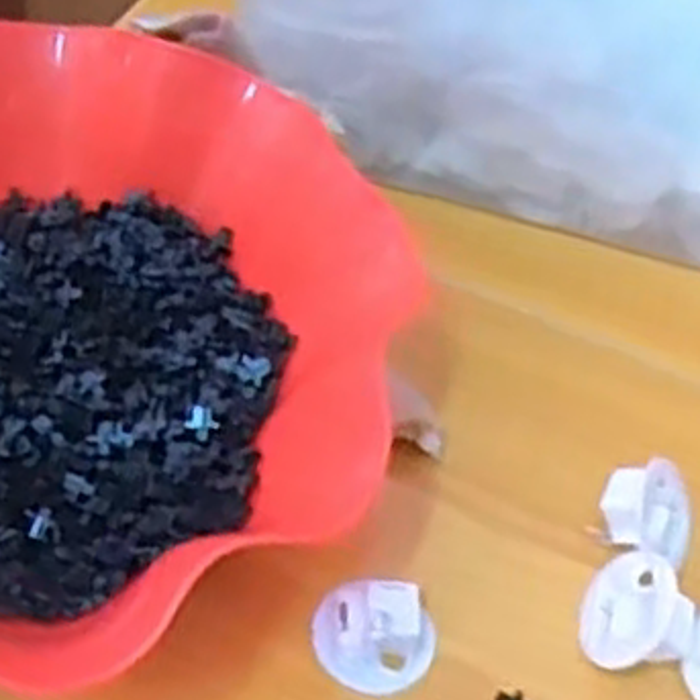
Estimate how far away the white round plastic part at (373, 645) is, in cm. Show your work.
Edge pixels: (310, 637), (436, 637)
Actual size ≈ 3.4 cm
Apparent size = 436 - 310 = 126 px
Focal length ≈ 1360 px
Distance from the camera = focal length · actual size / apparent size = 1360 · 3.4 / 126 = 36.7 cm
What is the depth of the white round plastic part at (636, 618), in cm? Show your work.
Edge pixels: (634, 550), (634, 668)
Actual size ≈ 3.1 cm
Apparent size = 668 - 550 = 118 px
Distance from the camera = focal length · actual size / apparent size = 1360 · 3.1 / 118 = 35.7 cm
